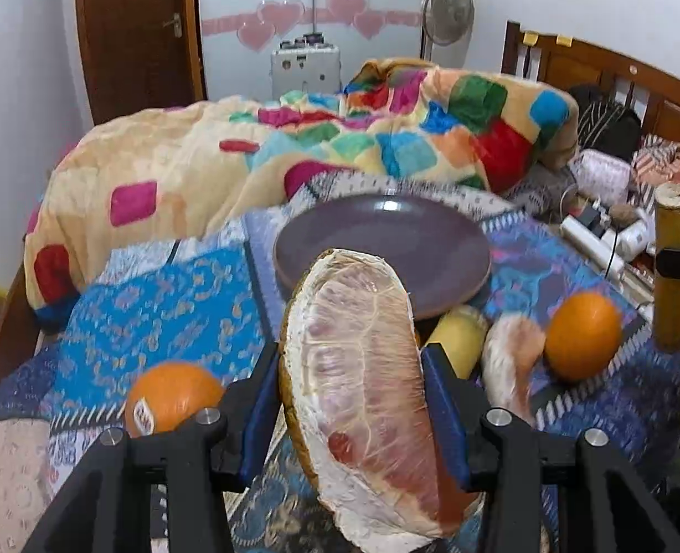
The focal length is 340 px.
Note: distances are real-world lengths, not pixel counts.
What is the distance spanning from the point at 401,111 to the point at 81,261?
86.5 cm

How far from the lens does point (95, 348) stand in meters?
0.24

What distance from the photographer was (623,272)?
53.3cm

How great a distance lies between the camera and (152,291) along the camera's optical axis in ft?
0.95

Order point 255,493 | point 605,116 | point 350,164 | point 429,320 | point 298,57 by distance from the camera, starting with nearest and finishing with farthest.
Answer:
point 255,493
point 429,320
point 350,164
point 605,116
point 298,57

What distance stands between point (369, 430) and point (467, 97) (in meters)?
0.81

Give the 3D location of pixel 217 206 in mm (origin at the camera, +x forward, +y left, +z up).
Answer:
(499, 191, 107)

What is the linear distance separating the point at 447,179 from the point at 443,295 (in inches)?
15.76

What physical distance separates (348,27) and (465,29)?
714 mm

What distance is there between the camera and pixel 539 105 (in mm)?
559

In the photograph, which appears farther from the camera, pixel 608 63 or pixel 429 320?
pixel 608 63

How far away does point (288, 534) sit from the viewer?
0.14 metres

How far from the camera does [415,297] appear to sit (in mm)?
263

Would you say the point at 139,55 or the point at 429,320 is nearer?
the point at 429,320

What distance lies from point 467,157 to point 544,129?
19.2 cm

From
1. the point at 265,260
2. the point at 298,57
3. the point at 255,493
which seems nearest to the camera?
the point at 255,493

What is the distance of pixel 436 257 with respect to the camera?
0.991ft

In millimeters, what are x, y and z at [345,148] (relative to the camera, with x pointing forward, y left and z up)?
(607, -10, 240)

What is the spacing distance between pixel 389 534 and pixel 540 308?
0.783 feet

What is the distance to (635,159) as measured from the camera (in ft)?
2.39

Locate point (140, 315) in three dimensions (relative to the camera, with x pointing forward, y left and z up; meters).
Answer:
(0.268, 0.180, -0.036)

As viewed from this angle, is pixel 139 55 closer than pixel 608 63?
No

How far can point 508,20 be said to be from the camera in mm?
1218
